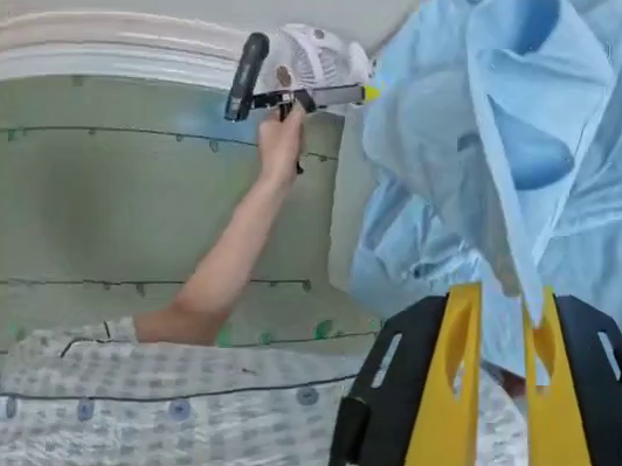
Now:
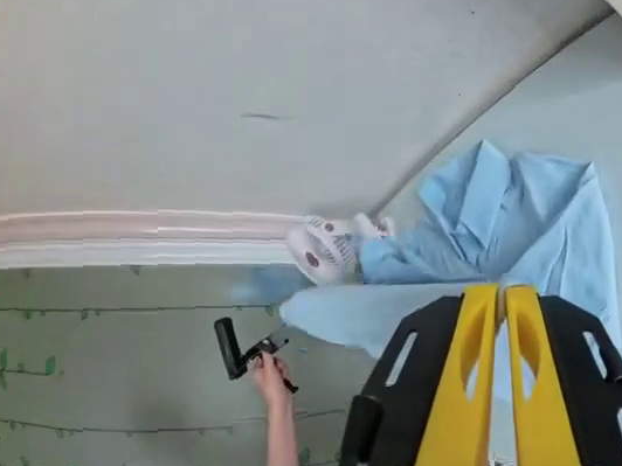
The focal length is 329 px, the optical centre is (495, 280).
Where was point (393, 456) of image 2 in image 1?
on the gripper
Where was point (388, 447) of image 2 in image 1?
on the gripper
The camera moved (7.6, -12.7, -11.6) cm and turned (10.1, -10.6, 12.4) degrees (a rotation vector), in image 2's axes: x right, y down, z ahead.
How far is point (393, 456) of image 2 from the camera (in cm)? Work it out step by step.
In image 1: it moves with the camera, so can't triangulate
Depth by eye ~ 6.2 cm
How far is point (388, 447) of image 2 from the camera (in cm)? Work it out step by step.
In image 1: it moves with the camera, so can't triangulate
Depth by eye ~ 6.3 cm
